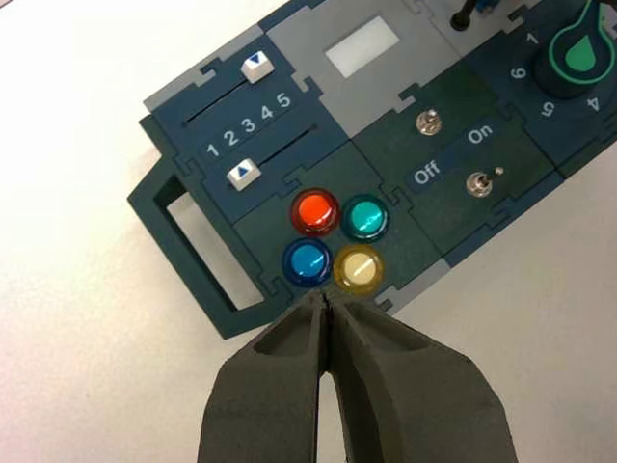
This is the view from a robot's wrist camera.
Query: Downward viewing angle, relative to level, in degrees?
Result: 83
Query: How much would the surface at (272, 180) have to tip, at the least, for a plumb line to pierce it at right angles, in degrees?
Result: 1
